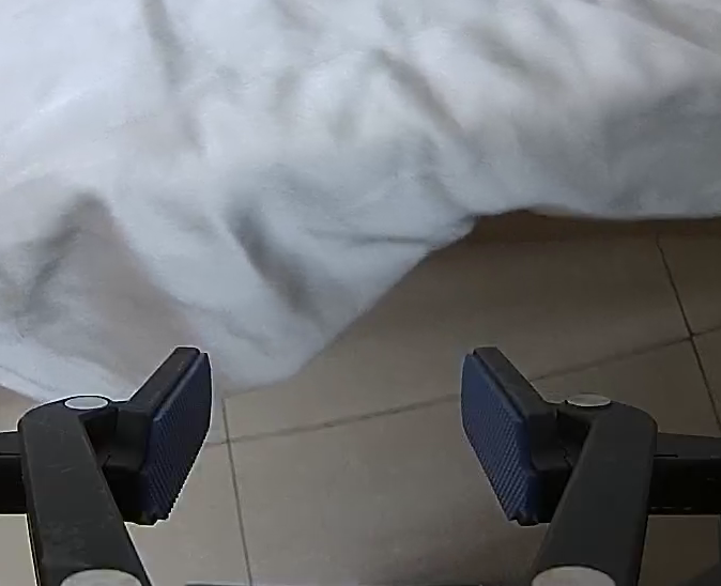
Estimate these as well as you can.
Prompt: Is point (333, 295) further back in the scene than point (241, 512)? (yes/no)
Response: no

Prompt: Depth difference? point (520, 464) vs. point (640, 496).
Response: ~0.026 m

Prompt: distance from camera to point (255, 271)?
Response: ~0.252 m

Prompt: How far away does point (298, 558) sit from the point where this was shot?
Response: ~0.935 m

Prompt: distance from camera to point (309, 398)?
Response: ~1.013 m

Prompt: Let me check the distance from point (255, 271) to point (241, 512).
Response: ~0.769 m

